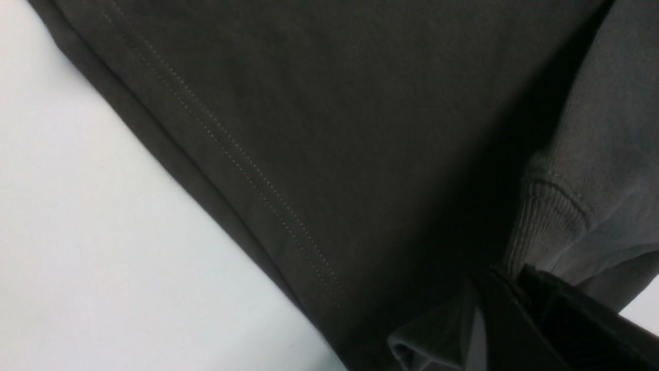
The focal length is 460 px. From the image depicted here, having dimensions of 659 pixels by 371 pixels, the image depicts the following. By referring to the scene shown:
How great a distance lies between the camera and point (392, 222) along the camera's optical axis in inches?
9.17

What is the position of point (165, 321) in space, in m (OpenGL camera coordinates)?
(-0.081, -0.064, -0.229)

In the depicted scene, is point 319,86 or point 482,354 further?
point 319,86

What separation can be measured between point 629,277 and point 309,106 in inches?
7.10

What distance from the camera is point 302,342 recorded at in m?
0.23

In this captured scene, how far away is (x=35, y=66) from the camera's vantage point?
0.718ft

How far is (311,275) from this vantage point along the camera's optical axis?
0.23 m

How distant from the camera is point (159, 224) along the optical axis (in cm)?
22.6

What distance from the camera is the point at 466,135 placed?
232 millimetres

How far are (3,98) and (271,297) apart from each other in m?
0.16

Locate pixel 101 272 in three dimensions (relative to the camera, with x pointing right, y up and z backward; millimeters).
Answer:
(-111, -39, -226)

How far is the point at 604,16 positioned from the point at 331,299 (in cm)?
19.6

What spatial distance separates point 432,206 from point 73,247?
17.6 cm

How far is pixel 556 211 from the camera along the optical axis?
153mm

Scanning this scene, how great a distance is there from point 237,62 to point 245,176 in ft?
0.18

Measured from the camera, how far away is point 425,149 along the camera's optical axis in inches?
9.11

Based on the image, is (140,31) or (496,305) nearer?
(496,305)

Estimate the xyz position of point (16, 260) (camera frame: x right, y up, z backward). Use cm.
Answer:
(-15.1, -3.3, -22.4)

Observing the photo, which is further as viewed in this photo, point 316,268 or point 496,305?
point 316,268

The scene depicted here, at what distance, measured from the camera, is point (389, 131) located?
23.0 cm

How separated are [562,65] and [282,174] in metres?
0.15
